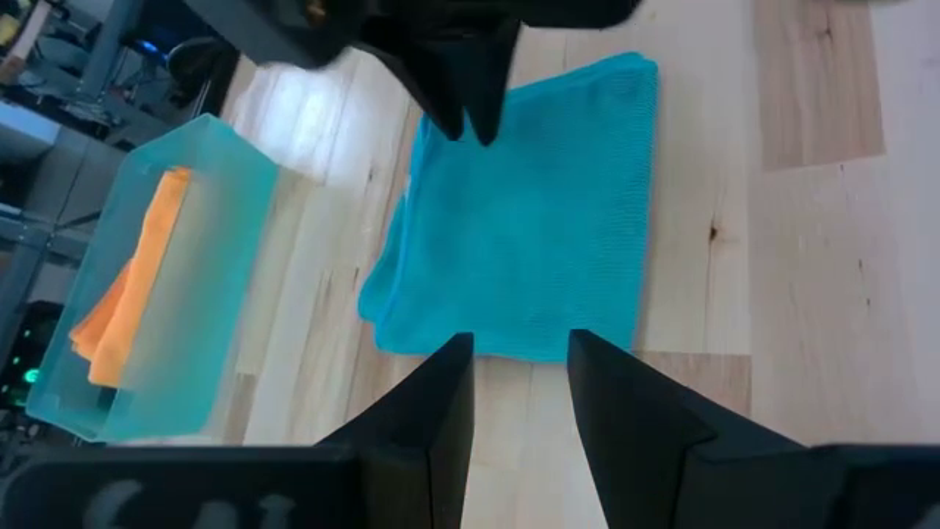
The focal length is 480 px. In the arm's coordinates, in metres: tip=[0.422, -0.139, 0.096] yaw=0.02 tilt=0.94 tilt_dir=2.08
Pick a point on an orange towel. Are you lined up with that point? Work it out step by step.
Orange towel: pixel (103, 335)
Going straight down, the gripper lands at: (642, 413)
Gap right in the picture ≈ -0.433 m
Gap up in the picture ≈ 0.094 m
Picture right, in the arm's axes = (cos(yaw), sin(yaw)) = (cos(0.02), sin(0.02)) = (1.000, 0.020)
Picture up, in the arm's axes = (-sin(yaw), cos(yaw)) = (-0.020, 1.000)
Move = gap right * picture right + gap up * picture up = -0.433 * (1.000, 0.020) + 0.094 * (-0.020, 1.000) = (-0.435, 0.085) m
Goal = tip + move = (0.422, -0.139) + (-0.435, 0.085) = (-0.013, -0.054) m
Length of the move = sqrt((-0.435)^2 + 0.085^2) = 0.443 m
Lined up (within 0.02 m)? 0.443 >= 0.02, so no
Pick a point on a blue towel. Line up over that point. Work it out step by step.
Blue towel: pixel (510, 263)
Going straight down, the gripper lands at: (642, 413)
Gap right in the picture ≈ -0.052 m
Gap up in the picture ≈ 0.077 m
Picture right, in the arm's axes = (cos(yaw), sin(yaw)) = (cos(0.02), sin(0.02)) = (1.000, 0.020)
Picture up, in the arm's axes = (-sin(yaw), cos(yaw)) = (-0.020, 1.000)
Move = gap right * picture right + gap up * picture up = -0.052 * (1.000, 0.020) + 0.077 * (-0.020, 1.000) = (-0.054, 0.076) m
Goal = tip + move = (0.422, -0.139) + (-0.054, 0.076) = (0.368, -0.063) m
Length of the move = sqrt((-0.054)^2 + 0.076^2) = 0.093 m
Lined up before moving (within 0.02 m)? 0.093 >= 0.02, so no
